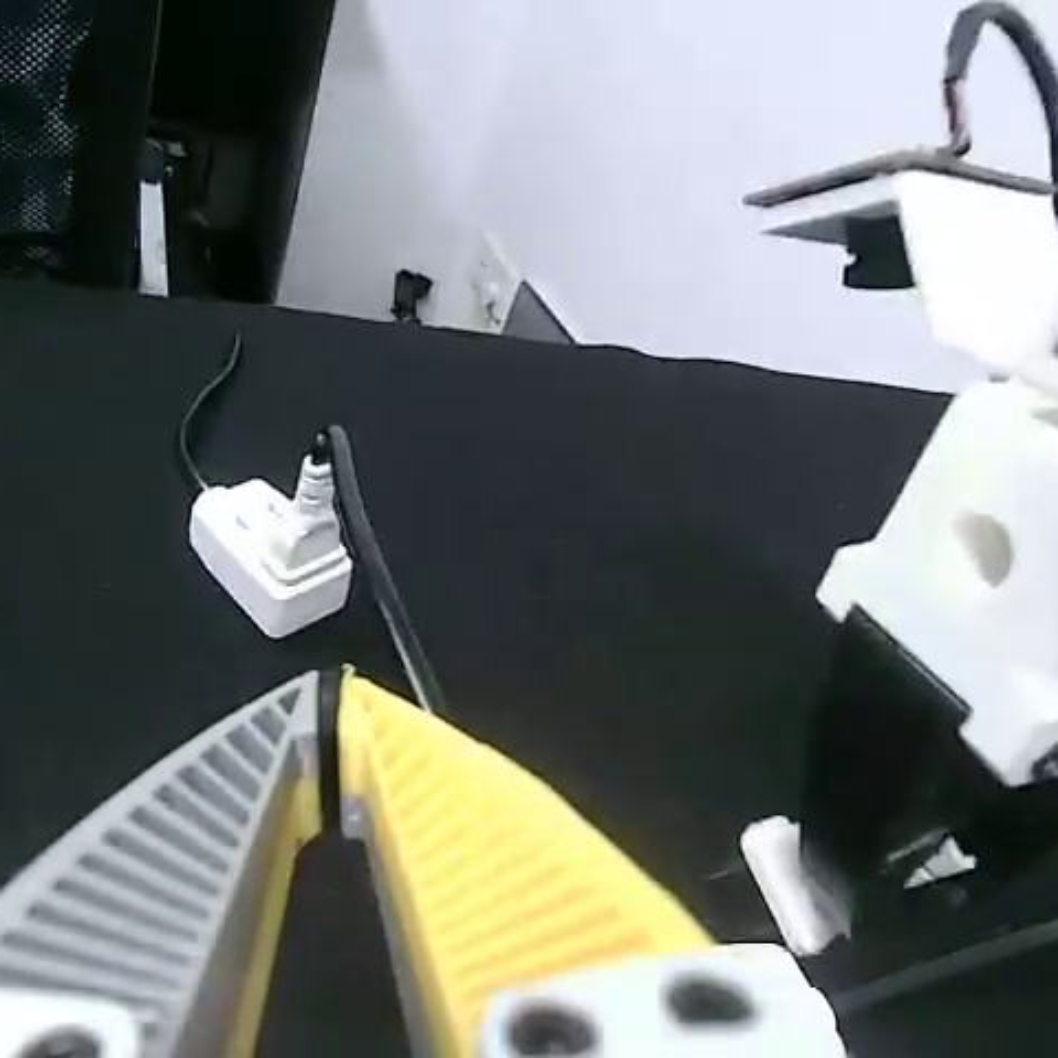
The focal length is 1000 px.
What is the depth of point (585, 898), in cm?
8.7
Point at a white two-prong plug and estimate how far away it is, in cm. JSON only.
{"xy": [274, 552], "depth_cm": 27.4}
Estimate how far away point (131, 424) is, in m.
0.35
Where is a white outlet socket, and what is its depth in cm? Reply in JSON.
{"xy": [494, 281], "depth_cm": 144.6}
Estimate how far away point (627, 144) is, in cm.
113.9
